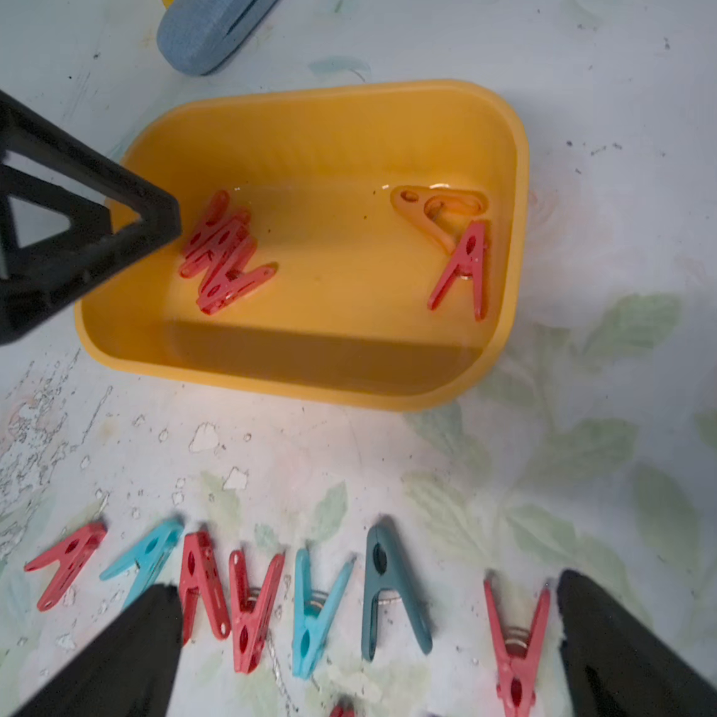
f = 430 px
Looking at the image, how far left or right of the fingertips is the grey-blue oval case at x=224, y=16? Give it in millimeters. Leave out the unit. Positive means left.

110

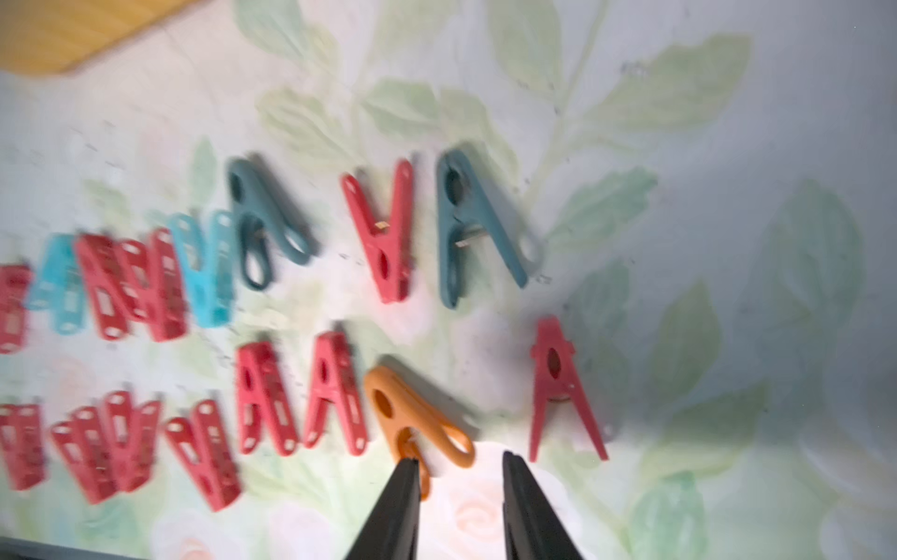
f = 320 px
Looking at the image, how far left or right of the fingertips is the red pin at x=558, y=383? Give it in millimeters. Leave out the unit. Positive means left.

-41

